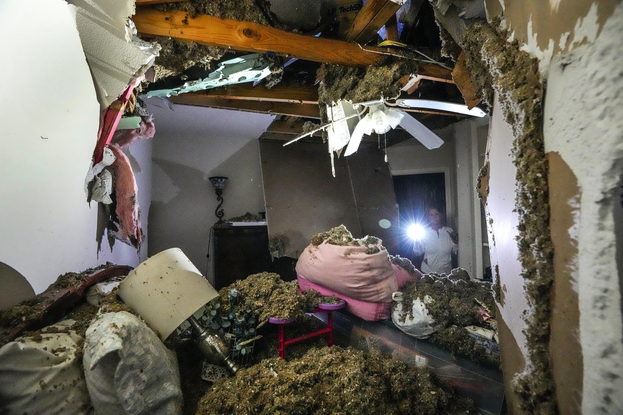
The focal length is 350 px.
The photo places the wall sconce lamp at a depth of 366cm.
End to end, the wall sconce lamp spans about 48cm.
